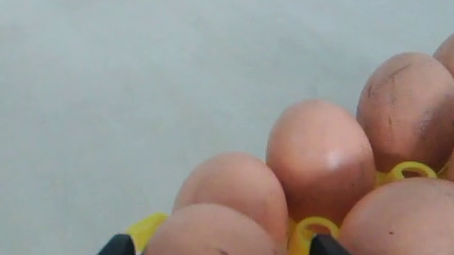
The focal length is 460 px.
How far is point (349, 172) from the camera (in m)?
0.17
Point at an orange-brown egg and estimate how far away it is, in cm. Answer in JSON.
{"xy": [409, 109], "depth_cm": 19.0}
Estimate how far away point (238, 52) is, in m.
0.38
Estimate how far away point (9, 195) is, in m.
0.27
